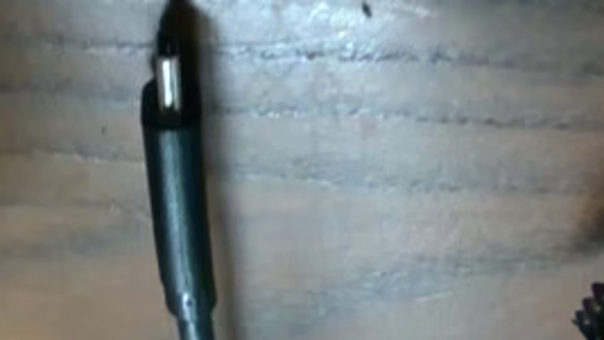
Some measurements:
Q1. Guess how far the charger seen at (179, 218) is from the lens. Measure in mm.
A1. 83 mm

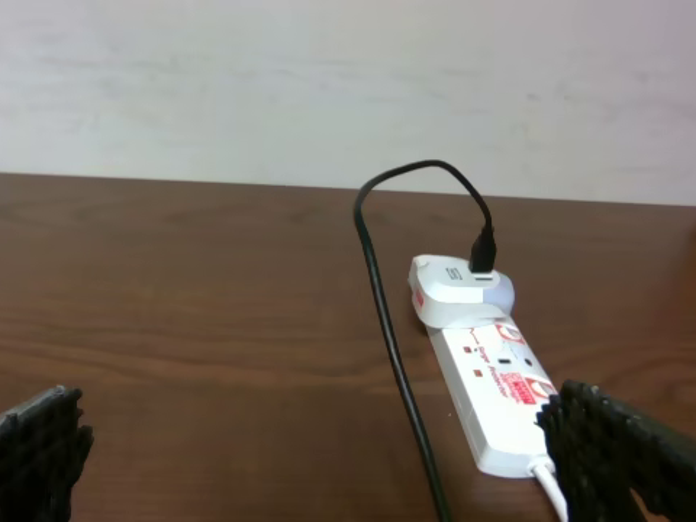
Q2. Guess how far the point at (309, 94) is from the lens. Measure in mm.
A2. 563 mm

